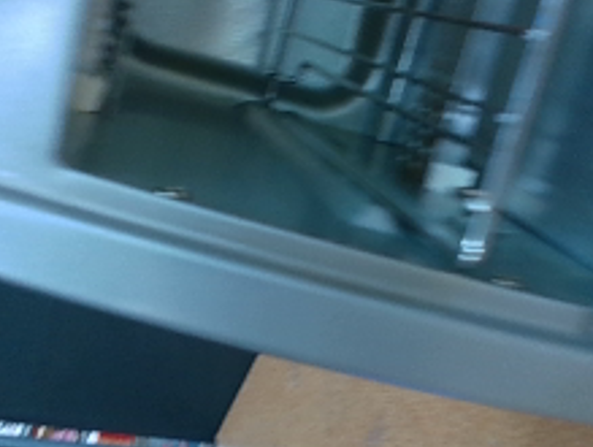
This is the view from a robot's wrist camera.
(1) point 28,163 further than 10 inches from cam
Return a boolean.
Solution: false
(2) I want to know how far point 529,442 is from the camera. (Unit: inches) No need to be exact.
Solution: Estimated at 14 inches.
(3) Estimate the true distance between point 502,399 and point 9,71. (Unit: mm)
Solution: 128 millimetres
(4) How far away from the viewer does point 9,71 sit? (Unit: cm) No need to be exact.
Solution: 17 centimetres from the camera.
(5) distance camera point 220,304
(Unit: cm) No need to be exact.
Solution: Estimated at 18 centimetres.
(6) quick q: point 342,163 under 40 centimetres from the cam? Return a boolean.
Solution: true
